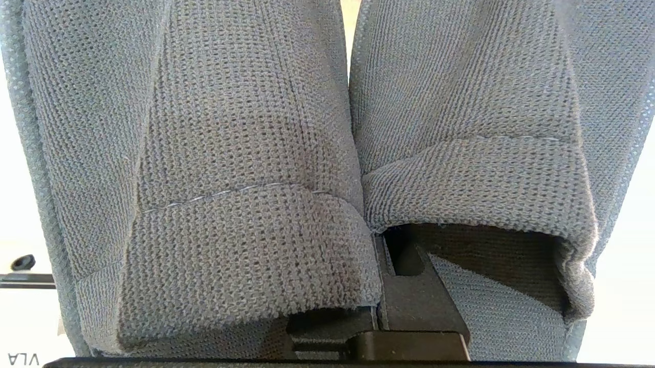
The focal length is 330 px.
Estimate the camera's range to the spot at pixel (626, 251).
0.576 m
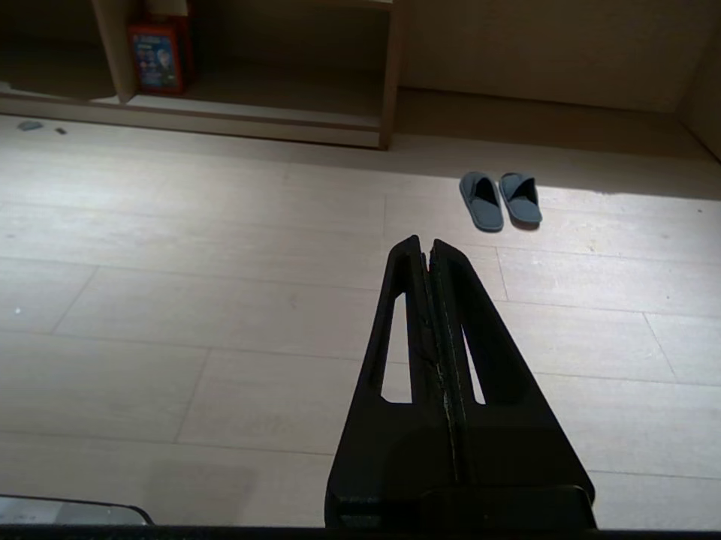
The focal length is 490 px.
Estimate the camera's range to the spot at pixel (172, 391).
0.848 m
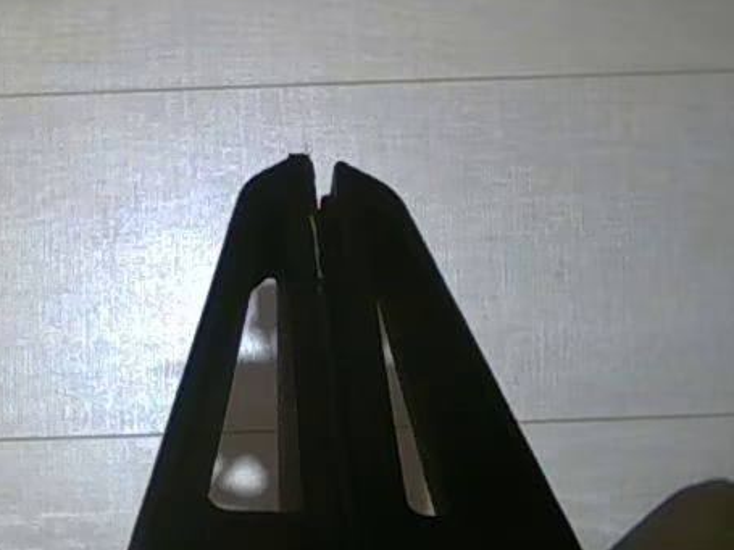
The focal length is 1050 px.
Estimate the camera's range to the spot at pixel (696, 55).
0.631 m
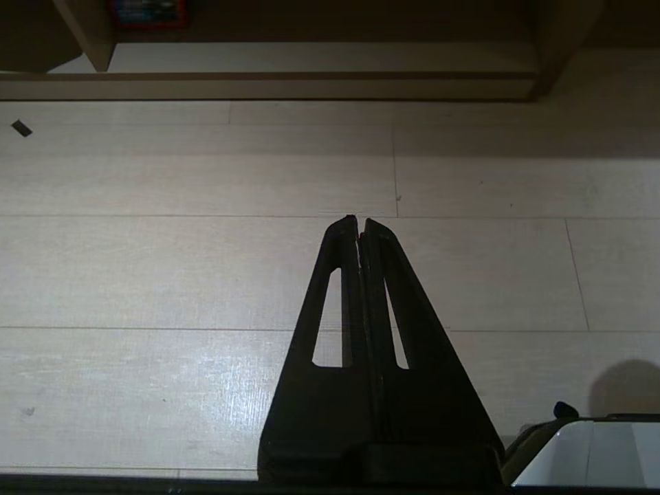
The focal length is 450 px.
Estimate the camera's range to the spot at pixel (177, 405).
0.639 m
